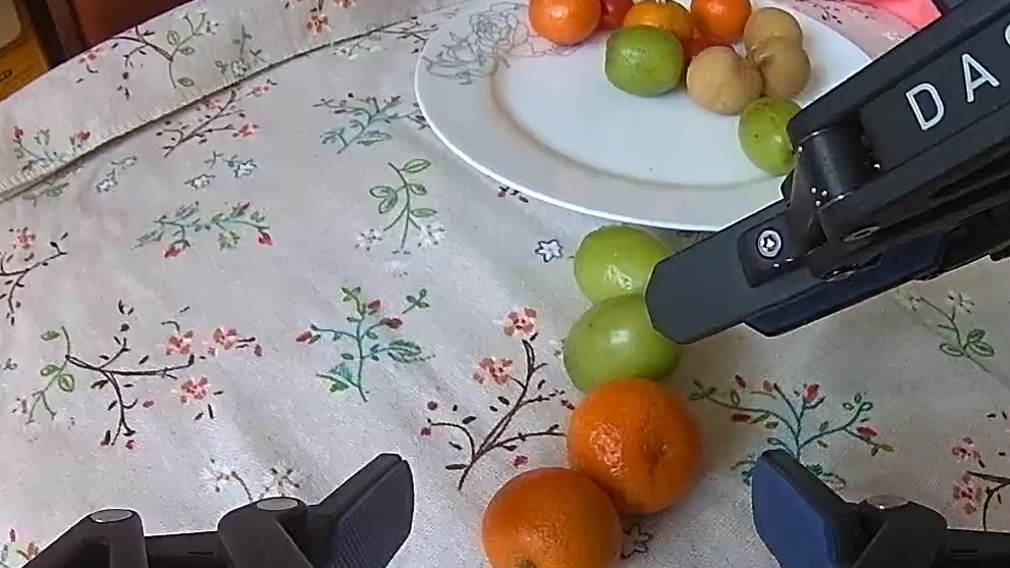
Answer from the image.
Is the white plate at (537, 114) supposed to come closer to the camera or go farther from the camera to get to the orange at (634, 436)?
closer

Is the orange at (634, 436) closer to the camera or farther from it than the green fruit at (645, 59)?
closer

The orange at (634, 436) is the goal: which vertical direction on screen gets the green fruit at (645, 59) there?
down

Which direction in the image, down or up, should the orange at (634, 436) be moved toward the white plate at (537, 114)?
up

